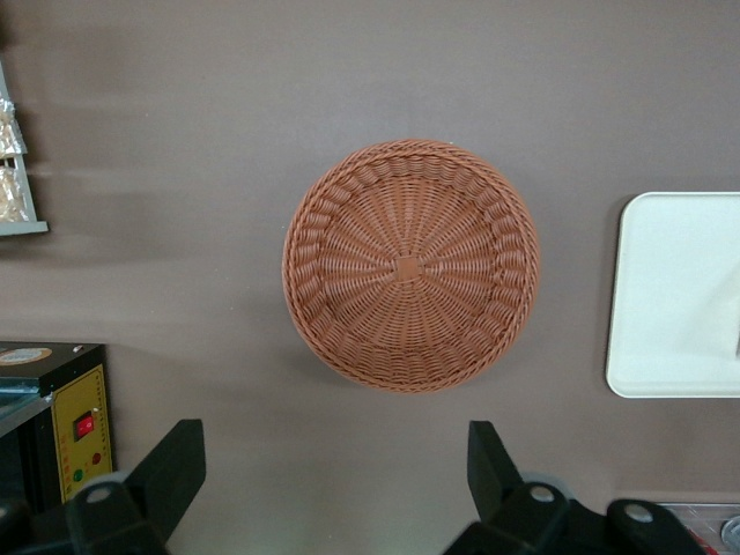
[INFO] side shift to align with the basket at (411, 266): Right: 6.1 cm.
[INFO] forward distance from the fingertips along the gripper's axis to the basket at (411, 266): 39.1 cm.
